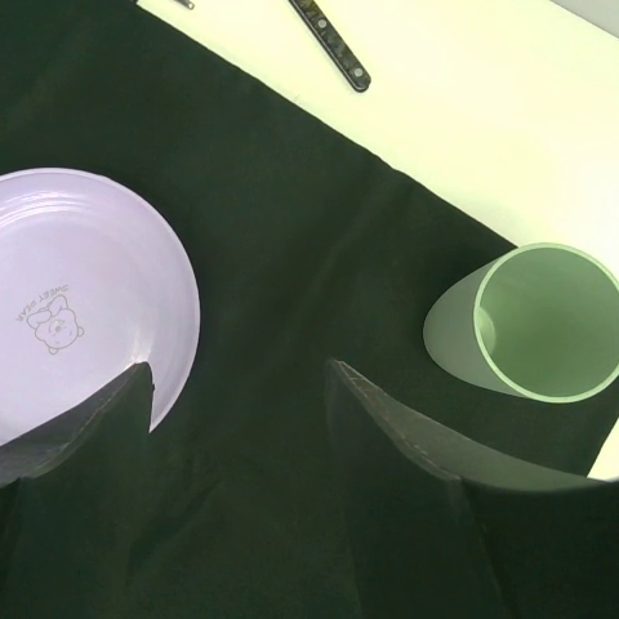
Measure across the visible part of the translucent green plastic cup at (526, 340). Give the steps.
Physical size ≈ 7.7 cm
Edge pixels: (515, 395), (547, 244)
Size in the image = √((547 - 515)² + (395 - 244)²) = 154 px
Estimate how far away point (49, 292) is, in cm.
34.1
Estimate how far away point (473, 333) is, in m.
0.246
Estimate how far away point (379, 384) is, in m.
0.335
